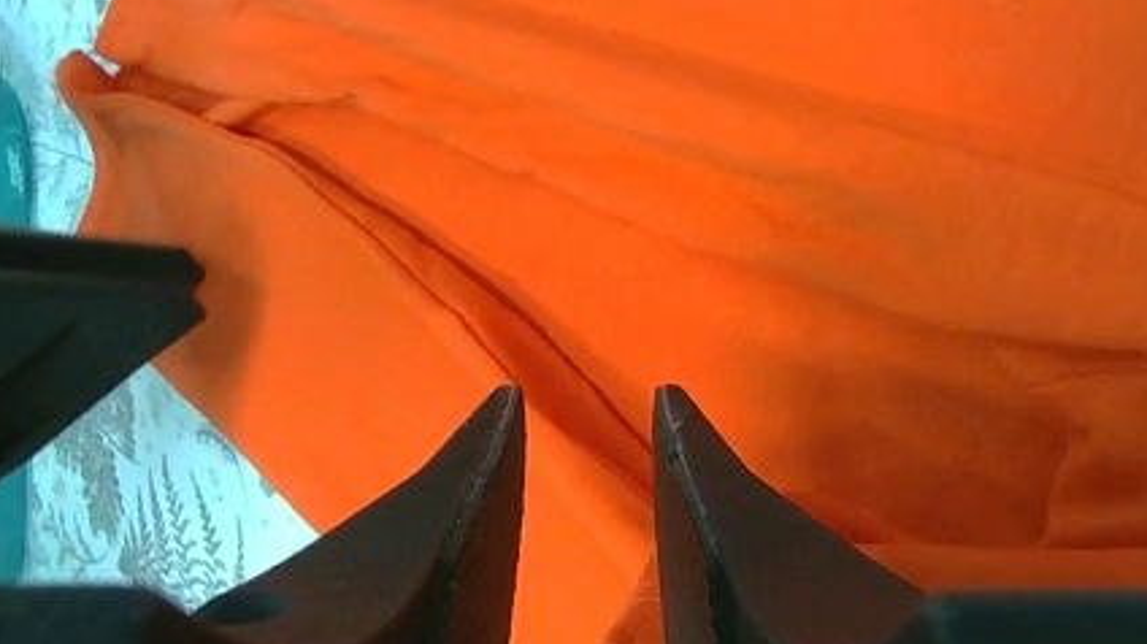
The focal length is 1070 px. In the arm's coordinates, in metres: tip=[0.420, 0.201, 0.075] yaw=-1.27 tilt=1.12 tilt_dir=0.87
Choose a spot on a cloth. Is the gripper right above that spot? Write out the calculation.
Cloth: pixel (983, 131)
Spot straight below the gripper: (814, 379)
Offset right in the image ~ 0.034 m
Offset up in the image ~ 0.040 m
Image right, in the arm's axes = (cos(yaw), sin(yaw)) = (cos(-1.27), sin(-1.27)) = (0.296, -0.955)
Image up, in the arm's axes = (-sin(yaw), cos(yaw)) = (0.955, 0.296)
Move = offset right * image right + offset up * image up = 0.034 * (0.296, -0.955) + 0.040 * (0.955, 0.296) = (0.048, -0.021) m
Goal = tip + move = (0.420, 0.201) + (0.048, -0.021) = (0.468, 0.180) m
Length of the move = sqrt(0.048**2 + (-0.021)**2) = 0.052 m
Lined up (within 0.02 m)? 0.052 >= 0.02, so no
